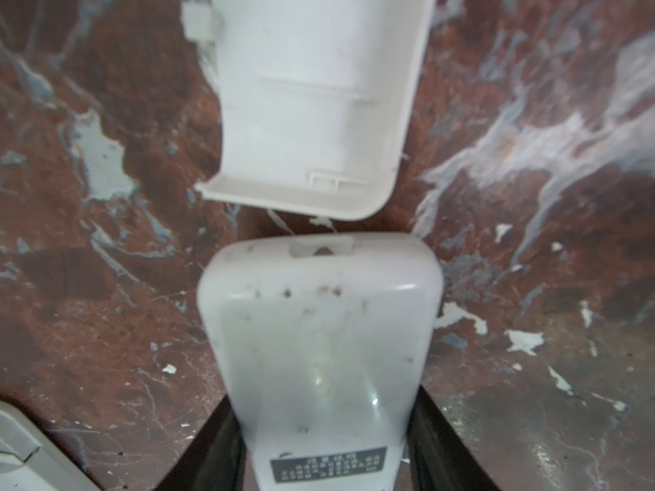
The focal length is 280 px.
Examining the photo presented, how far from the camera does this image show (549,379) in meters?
0.089

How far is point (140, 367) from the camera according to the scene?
0.374ft

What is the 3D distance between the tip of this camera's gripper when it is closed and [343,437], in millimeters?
14

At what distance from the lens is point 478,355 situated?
0.286 ft

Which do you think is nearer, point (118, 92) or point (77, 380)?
point (118, 92)

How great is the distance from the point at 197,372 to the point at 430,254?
0.101 meters

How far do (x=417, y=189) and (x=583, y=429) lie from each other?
0.365ft

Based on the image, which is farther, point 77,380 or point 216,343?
point 77,380

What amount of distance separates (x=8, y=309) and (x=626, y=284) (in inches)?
7.79

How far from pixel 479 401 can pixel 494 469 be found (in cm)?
5.2

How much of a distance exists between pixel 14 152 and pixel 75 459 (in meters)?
0.197

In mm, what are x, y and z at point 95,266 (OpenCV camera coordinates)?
(-73, 6, 87)

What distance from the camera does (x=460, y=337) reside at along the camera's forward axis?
84 millimetres

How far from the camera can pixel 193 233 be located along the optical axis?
0.076m

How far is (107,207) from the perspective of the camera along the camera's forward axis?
0.076 m

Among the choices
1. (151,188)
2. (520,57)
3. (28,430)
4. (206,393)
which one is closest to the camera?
(520,57)

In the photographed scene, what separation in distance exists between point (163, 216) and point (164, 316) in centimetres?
3.9

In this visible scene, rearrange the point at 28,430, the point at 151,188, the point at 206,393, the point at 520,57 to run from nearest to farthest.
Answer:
1. the point at 520,57
2. the point at 151,188
3. the point at 206,393
4. the point at 28,430

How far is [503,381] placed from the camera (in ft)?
0.302

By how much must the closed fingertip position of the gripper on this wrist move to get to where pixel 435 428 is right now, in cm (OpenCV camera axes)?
(2.8, -0.5, -2.2)

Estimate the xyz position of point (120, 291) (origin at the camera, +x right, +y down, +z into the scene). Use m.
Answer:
(-0.068, 0.014, 0.092)

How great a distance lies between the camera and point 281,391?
0.229ft

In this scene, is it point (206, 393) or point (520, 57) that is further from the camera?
point (206, 393)

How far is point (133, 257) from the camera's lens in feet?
0.274

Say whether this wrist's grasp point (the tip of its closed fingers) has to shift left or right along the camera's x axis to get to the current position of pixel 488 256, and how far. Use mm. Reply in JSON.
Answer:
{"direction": "right", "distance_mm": 40}

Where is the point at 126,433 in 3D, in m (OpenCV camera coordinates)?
(-0.106, 0.093, 0.147)

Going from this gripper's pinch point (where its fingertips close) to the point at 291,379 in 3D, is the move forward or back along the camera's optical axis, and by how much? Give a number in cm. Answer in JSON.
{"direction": "back", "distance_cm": 2.7}
